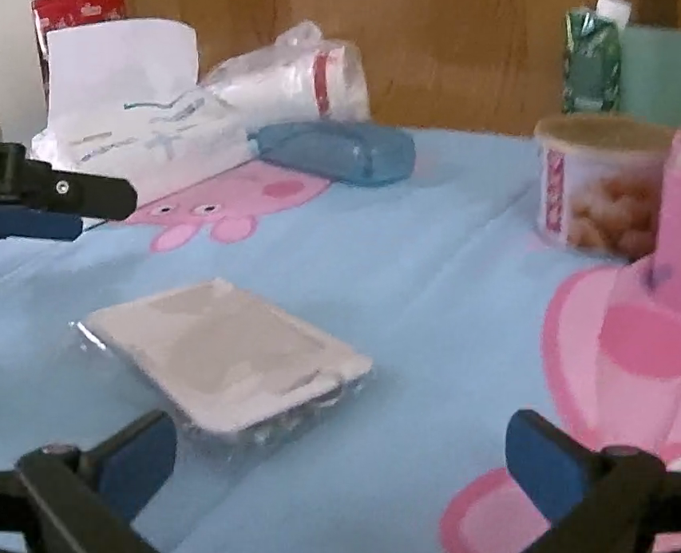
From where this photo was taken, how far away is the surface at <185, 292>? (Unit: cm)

approximately 26.2cm

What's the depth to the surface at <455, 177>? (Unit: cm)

approximately 39.8cm

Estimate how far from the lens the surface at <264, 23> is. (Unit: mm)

approximately 648mm

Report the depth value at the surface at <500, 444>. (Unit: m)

approximately 0.173m

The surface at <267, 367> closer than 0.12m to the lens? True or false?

false

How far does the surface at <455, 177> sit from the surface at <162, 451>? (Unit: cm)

approximately 32.2cm

